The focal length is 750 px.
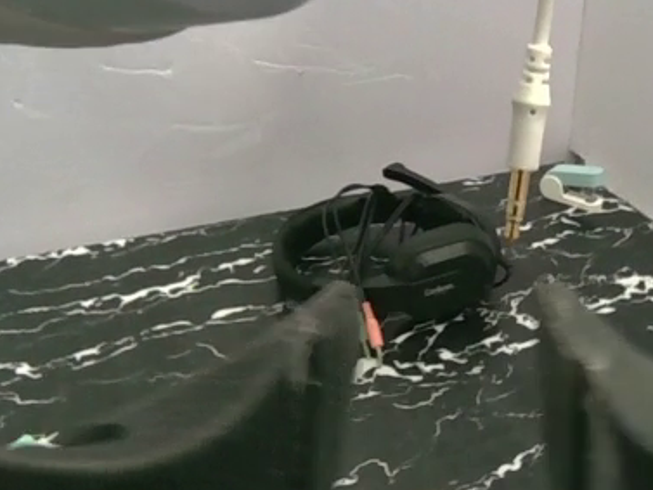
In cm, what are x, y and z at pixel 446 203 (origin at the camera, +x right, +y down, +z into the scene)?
(9.8, -3.4, 61.1)

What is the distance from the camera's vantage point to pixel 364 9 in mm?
720

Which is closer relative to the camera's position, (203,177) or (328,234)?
(328,234)

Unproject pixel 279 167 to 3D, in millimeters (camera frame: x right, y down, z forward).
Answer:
(-43, -78, 768)

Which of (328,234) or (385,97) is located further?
(385,97)

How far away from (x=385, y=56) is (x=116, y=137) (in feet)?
0.854

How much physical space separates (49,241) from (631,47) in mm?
594

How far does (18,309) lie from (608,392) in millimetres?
604

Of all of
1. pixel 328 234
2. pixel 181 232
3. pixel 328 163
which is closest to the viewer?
pixel 328 234

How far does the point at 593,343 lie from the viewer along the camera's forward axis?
11.2cm

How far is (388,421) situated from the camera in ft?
1.631

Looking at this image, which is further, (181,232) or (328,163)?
(328,163)

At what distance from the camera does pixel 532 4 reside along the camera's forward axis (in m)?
0.775

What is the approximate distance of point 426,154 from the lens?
32.18 inches

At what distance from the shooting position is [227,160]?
2.448 feet

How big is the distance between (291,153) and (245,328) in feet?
0.762

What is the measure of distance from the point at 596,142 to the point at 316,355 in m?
0.774

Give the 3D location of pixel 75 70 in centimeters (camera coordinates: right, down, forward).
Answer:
(-20.3, -14.6, 66.7)

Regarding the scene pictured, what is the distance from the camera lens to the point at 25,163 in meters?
0.691

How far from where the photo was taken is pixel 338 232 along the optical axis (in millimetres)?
683

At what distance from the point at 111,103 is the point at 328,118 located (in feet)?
0.647

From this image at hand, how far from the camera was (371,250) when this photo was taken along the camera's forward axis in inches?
23.48

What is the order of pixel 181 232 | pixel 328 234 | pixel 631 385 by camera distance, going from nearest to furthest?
pixel 631 385 → pixel 328 234 → pixel 181 232
